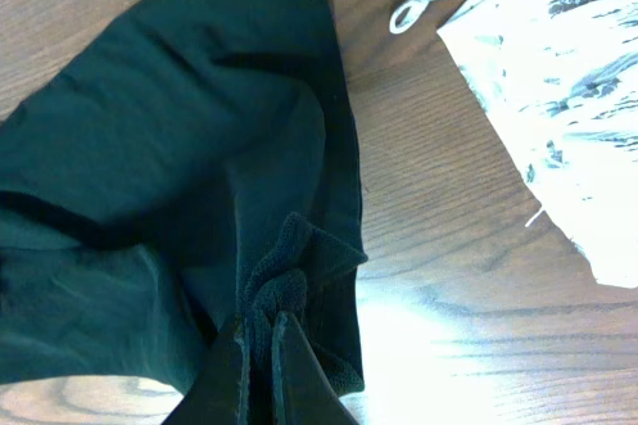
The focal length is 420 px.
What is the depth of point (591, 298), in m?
0.316
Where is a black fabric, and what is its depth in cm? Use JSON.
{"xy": [144, 215], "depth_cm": 39.3}
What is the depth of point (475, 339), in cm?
34.1
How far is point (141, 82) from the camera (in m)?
0.371
